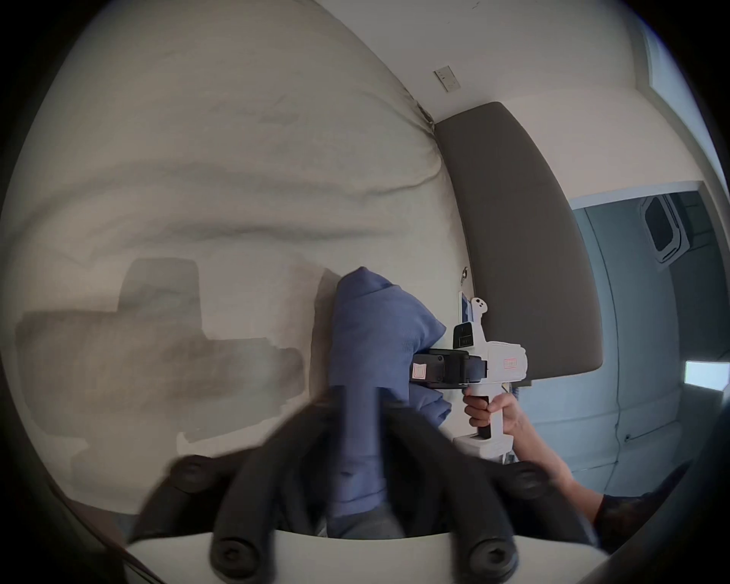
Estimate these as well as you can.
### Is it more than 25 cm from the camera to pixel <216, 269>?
No.

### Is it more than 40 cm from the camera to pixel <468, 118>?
Yes.

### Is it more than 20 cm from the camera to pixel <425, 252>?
Yes.

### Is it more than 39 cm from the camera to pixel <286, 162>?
No.

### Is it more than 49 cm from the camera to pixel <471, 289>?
Yes.

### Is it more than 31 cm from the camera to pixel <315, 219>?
No.

